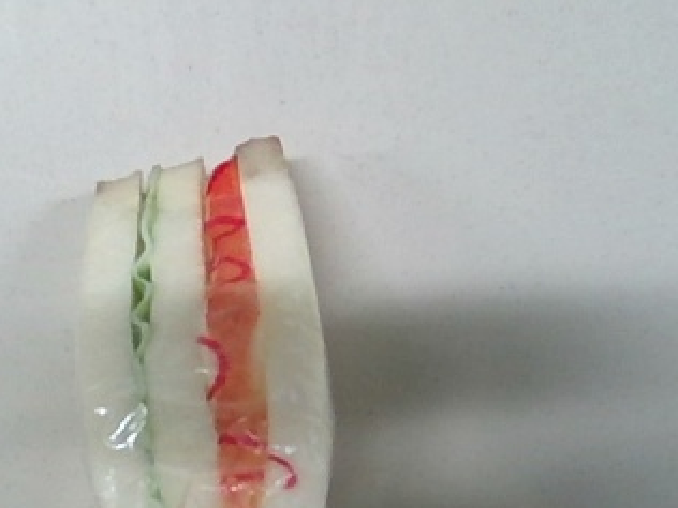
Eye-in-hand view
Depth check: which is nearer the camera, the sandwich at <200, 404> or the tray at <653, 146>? sandwich
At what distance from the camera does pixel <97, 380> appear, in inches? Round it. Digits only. 6
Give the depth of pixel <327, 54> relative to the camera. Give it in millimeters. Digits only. 220
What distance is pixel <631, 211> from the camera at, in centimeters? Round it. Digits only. 23
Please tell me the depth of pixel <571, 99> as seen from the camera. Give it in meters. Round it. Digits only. 0.23
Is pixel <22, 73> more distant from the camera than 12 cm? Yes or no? yes
